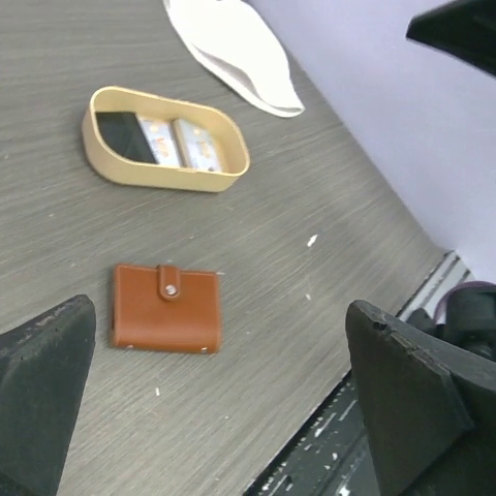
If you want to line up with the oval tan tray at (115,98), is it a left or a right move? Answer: Left
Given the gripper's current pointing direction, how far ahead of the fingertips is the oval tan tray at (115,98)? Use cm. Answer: Approximately 35.3 cm
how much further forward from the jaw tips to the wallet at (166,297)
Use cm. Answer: Approximately 14.9 cm
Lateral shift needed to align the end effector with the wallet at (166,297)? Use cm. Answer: Left by 5.2 cm
